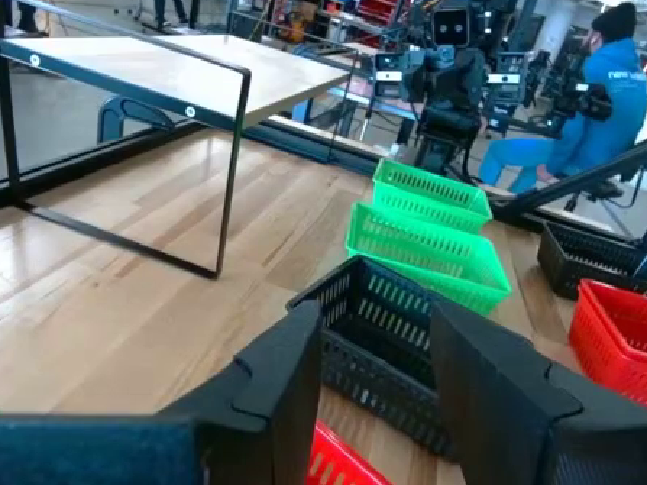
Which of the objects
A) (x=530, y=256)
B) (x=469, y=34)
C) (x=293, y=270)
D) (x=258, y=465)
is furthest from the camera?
(x=530, y=256)

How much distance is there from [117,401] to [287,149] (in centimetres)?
54.7

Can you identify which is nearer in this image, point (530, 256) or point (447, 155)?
point (530, 256)

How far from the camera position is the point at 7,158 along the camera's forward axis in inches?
16.15

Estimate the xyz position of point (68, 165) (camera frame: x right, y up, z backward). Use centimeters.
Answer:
(-26.6, 8.0, -49.8)

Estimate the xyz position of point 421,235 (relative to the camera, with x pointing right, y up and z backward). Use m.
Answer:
(0.106, 0.008, -0.498)

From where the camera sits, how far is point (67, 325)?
32.6cm

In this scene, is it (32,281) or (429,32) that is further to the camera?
(429,32)

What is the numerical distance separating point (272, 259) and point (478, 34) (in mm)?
353

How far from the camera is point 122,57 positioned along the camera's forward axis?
39.7 cm

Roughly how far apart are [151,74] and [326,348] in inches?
9.91

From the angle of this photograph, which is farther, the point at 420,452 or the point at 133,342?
the point at 133,342

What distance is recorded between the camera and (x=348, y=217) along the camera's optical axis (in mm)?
599

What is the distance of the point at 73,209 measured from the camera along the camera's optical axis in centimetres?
45.5

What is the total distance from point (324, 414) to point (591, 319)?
26.4cm

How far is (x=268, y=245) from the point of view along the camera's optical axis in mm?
486

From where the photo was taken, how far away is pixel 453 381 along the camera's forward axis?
8.9cm

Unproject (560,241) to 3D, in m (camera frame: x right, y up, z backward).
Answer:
(0.355, 0.002, -0.684)

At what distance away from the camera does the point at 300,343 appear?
82 millimetres

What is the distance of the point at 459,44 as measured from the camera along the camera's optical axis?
0.539 meters

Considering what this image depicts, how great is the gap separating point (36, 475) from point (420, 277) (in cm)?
37.7

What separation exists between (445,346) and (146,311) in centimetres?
30.8

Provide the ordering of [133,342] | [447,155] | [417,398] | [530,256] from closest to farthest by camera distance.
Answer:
1. [417,398]
2. [133,342]
3. [530,256]
4. [447,155]
